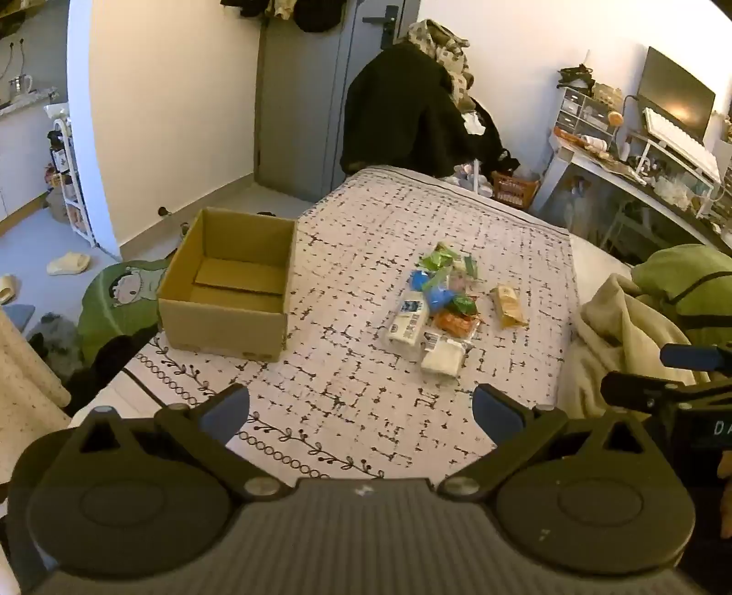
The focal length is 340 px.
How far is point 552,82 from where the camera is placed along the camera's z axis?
883 mm

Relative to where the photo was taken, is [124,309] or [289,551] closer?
[289,551]

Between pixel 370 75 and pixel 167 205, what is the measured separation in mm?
1001

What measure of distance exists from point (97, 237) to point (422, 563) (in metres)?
1.631

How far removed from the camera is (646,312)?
36.9cm

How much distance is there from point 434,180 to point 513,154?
49.3cm

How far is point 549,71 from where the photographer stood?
0.865m

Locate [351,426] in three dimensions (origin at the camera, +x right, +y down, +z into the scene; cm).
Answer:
(-1.3, 13.2, 35.7)

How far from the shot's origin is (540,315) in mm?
512

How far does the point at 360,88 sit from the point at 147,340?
94.1cm

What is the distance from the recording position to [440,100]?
2.568 feet

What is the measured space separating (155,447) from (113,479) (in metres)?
0.025

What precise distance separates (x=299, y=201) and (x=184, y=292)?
134.7cm

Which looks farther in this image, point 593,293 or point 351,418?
point 593,293

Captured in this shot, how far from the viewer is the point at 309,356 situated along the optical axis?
1.409 feet

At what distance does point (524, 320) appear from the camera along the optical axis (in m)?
0.497

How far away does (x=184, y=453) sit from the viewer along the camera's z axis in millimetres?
68

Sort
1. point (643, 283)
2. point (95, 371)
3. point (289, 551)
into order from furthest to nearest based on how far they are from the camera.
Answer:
point (95, 371), point (643, 283), point (289, 551)

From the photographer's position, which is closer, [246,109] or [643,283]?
[643,283]

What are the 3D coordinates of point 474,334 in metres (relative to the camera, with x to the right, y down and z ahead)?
(0.160, 0.042, 0.475)

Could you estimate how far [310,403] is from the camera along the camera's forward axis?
37.6 cm

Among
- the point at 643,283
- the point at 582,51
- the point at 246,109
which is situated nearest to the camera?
the point at 643,283

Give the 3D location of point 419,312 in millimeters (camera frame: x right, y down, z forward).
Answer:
(77, 9, 467)
